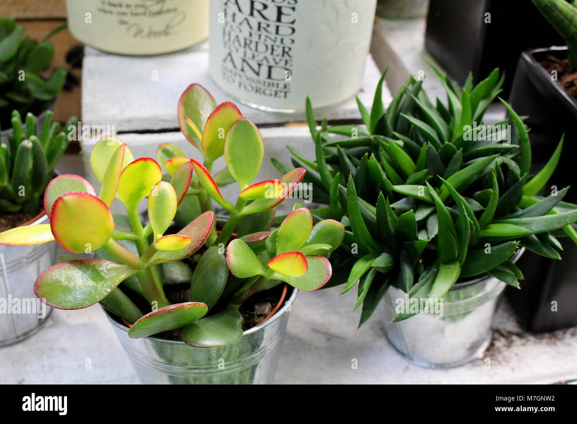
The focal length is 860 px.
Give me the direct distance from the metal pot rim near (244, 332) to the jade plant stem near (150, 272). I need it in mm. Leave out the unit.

66

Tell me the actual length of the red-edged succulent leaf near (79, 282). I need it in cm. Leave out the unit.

5.6

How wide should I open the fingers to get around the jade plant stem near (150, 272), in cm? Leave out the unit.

1.2

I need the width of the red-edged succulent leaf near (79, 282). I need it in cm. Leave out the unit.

2.5

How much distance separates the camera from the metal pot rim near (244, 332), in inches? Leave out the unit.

20.1

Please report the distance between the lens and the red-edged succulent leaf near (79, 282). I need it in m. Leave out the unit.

0.470

